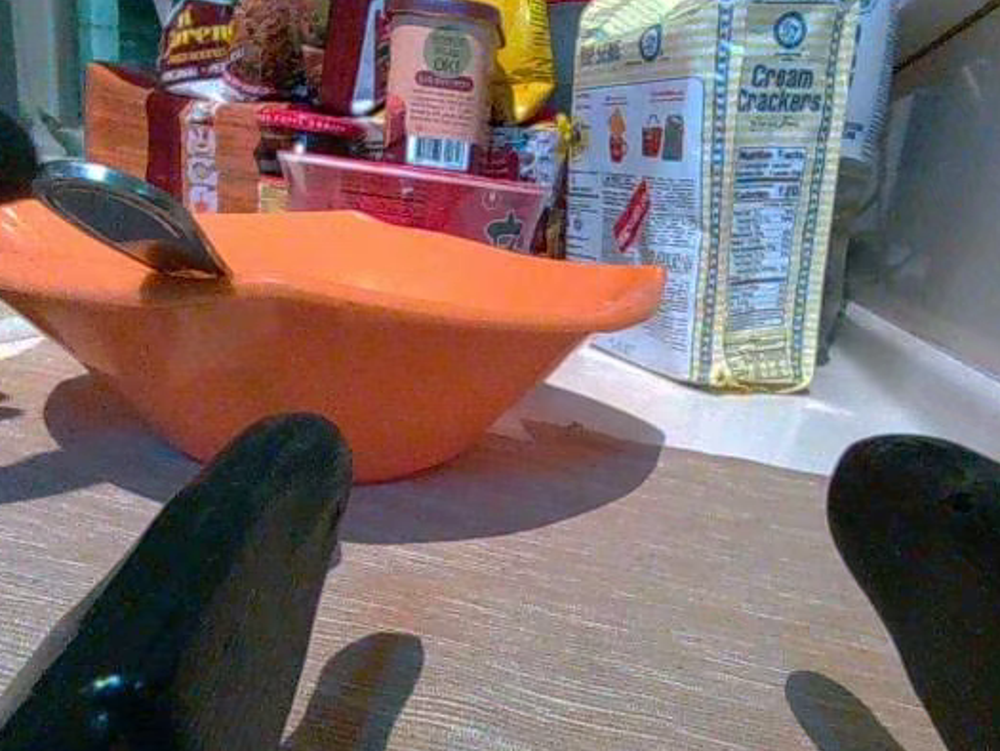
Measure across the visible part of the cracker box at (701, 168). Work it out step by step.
Real size: about 14.0 cm
Edges: (572, 153), (837, 185)
Apparent size = sqrt((837 - 572)^2 + (185 - 153)^2) = 267 px
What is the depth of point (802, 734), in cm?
12.7
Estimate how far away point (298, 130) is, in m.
0.418
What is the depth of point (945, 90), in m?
0.412
